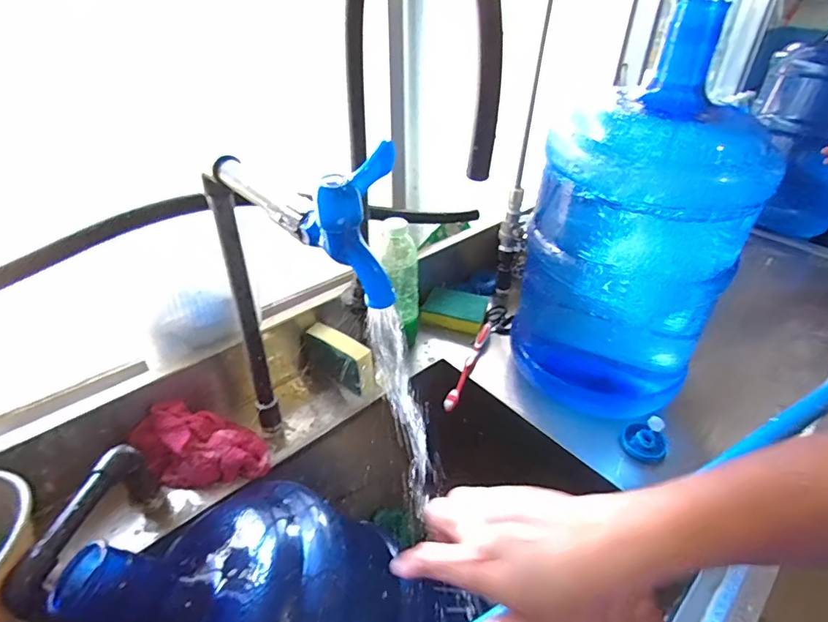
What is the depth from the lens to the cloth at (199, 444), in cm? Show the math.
Edge pixels: (135, 427), (263, 475)
True span across the view ~ 16.3 cm
Span in pixels = sqrt((263 - 135)**2 + (475 - 427)**2) = 137 px
Focal length ~ 490 px
Depth = focal length * true span / span in pixels = 490 * 16.3 / 137 = 58.3 cm
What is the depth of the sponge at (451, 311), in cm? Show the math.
Edge pixels: (421, 305), (483, 320)
True span across the view ~ 11.1 cm
Span in pixels = sqrt((483 - 421)**2 + (320 - 305)**2) = 64 px
Depth = focal length * true span / span in pixels = 490 * 11.1 / 64 = 85.0 cm
